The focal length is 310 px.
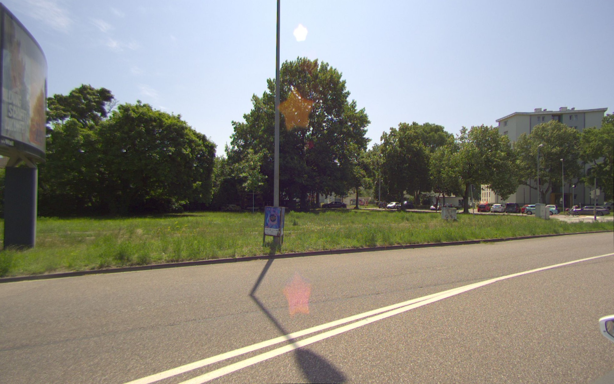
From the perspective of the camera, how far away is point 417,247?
10.8 m

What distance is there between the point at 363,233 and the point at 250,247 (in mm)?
4058

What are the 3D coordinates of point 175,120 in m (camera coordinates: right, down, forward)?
(-11.44, -6.04, 26.86)

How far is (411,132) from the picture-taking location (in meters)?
48.6

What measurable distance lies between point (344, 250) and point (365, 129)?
37370 mm

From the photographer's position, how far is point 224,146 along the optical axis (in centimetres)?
4503

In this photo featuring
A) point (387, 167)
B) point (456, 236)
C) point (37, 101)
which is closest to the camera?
point (37, 101)

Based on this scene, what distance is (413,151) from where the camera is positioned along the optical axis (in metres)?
50.0

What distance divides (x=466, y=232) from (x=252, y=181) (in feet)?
81.3

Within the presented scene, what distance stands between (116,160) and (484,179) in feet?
143

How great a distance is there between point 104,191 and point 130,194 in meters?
2.40

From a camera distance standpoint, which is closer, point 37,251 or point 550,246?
point 37,251

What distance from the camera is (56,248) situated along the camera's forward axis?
8.13 metres

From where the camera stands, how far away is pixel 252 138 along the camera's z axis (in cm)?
4765

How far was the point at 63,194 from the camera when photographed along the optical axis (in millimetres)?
32213

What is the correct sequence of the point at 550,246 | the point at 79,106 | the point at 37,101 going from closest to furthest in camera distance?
1. the point at 37,101
2. the point at 550,246
3. the point at 79,106

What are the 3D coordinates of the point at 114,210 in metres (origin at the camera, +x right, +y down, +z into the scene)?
(-18.52, 1.49, 29.90)

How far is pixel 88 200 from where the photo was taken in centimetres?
3590

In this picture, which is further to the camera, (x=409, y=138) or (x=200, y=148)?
(x=409, y=138)

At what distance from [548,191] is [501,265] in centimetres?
8688

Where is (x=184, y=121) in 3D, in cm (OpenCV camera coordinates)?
(-1086, -607, 2741)

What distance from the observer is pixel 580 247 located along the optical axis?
10909 mm
